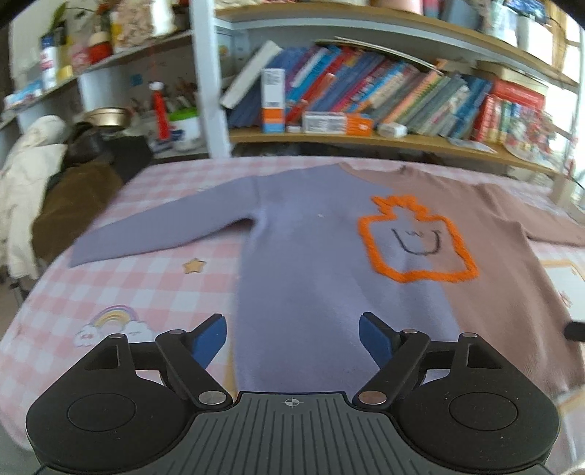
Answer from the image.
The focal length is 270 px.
[INFO] the surface at column 432, row 273 depth from viewpoint (cm): 26.0
[INFO] the surface at column 306, row 216 depth from viewpoint (cm): 34.2
[INFO] the surface at column 411, row 46 depth from viewpoint (cm): 53.4
[INFO] the surface at column 446, row 188 depth from viewpoint (cm): 41.2
[INFO] the surface at column 166, row 307 depth from viewpoint (cm): 24.6
[INFO] the surface at column 131, row 88 depth from viewpoint (cm): 67.3
